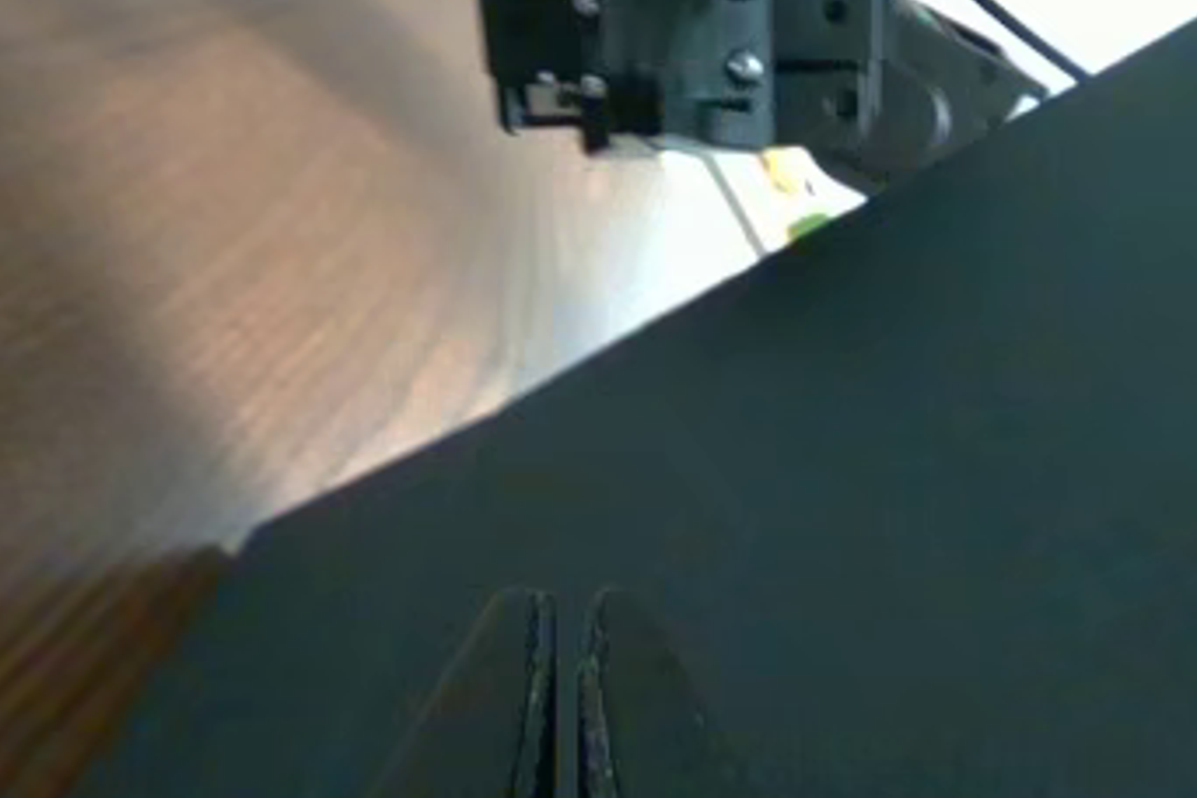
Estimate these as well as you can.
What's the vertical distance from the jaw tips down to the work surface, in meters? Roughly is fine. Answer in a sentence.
To bring its tips level with the work surface, the hand must descend 0.16 m.
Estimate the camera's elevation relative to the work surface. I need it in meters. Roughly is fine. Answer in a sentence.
The camera is 0.21 m above the work surface.
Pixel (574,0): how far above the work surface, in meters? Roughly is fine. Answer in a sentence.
Measured up from the work surface, pixel (574,0) is at 0.15 m.
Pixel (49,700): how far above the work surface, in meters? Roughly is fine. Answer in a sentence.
Relative to the work surface, the height of pixel (49,700) is 0.00 m.
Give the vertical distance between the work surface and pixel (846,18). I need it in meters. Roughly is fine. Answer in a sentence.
Pixel (846,18) is 0.20 m above the work surface.
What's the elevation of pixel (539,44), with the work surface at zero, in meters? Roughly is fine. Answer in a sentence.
Measured up from the work surface, pixel (539,44) is at 0.13 m.
